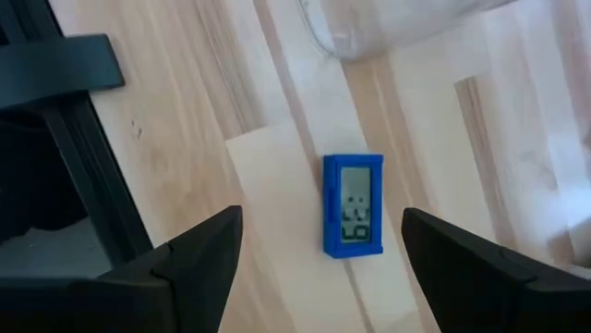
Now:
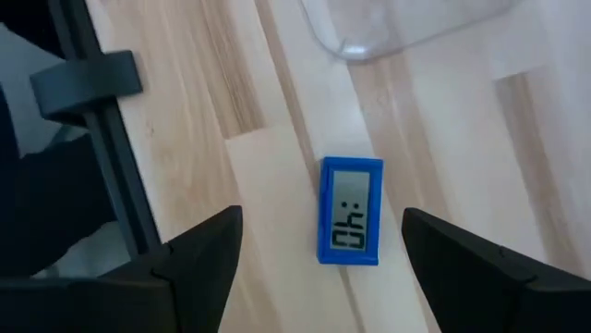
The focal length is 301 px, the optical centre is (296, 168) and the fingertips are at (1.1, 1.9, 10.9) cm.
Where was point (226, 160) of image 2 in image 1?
[229, 162]
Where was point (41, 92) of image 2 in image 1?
out of view
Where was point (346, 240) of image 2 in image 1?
[354, 232]
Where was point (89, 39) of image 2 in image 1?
[41, 12]
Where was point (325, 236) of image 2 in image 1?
[336, 230]
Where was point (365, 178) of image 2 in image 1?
[367, 174]
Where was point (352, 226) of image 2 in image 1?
[358, 219]
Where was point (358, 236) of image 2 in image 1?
[364, 228]
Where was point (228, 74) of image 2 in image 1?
[226, 71]
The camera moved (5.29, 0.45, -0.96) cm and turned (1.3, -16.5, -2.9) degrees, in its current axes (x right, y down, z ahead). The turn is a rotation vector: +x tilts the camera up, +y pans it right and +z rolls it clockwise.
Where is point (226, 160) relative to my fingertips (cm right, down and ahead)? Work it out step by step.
Match in image 1: (229, 162)
Lens distortion: small
With the camera's turn undone = (229, 162) rotated by (-1.3, 16.5, 2.9) degrees = (317, 168)
Shift in x = 317 − 226 = 91 px
Pixels from centre = 317 − 296 = 21 px
Depth = (focal length × move right − pixels from centre × move ahead) ÷ shift = (301 × 5.29 − 21 × (-0.96)) ÷ 91 = (1592.29 − (-20.16)) ÷ 91 = 1612.45 ÷ 91 = 17.7 cm
Right of the camera = (x − centre x) × depth ÷ focal length = (226 − 296) × 17.7 ÷ 301 = -4.1 cm
Down from the camera = (y − centre y) × depth ÷ focal length = (160 − 168) × 17.7 ÷ 301 = -0.5 cm
From the fingertips = (right, down, depth) − fingertips = (-4.1, -0.5, 17.7) − (1.1, 1.9, 10.9) = (-5.2, -2.4, 6.8) cm
Between the fingers? no
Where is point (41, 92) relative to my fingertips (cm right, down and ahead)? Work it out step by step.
Match in image 1: out of view, so can't triangulate
Estimated depth ≈ 16.4 cm
Right of the camera ≈ -14.2 cm
Down from the camera ≈ -4.2 cm
From the fingertips = (right, down, depth) − fingertips = (-14.2, -4.2, 16.4) − (1.1, 1.9, 10.9) = (-15.3, -6.1, 5.5) cm
Between the fingers? no
